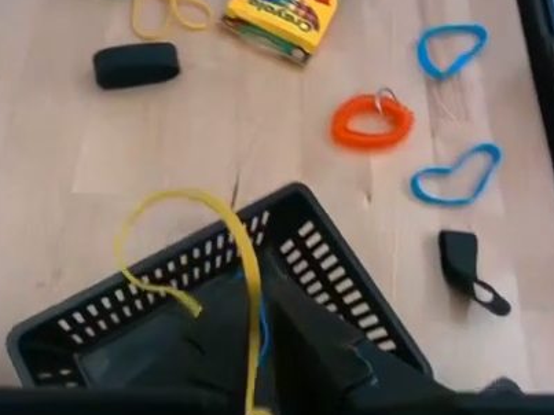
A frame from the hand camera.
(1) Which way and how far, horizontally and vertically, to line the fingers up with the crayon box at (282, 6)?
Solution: right: 3.9 centimetres and up: 9.4 centimetres
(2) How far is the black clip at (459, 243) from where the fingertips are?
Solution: 21.7 centimetres
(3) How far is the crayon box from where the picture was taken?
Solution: 32.4 centimetres
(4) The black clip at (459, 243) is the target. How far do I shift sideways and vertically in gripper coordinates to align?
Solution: right: 14.1 centimetres and down: 5.0 centimetres
